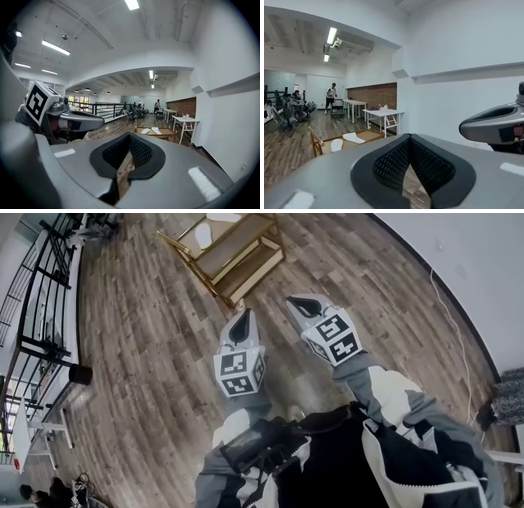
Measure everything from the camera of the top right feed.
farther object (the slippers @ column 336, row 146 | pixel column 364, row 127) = Pixel column 364, row 127
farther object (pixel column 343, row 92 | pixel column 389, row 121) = Pixel column 343, row 92
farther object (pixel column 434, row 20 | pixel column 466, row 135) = Pixel column 434, row 20
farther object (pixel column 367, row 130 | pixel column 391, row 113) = Pixel column 391, row 113
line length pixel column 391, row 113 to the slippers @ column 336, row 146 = 1.28m
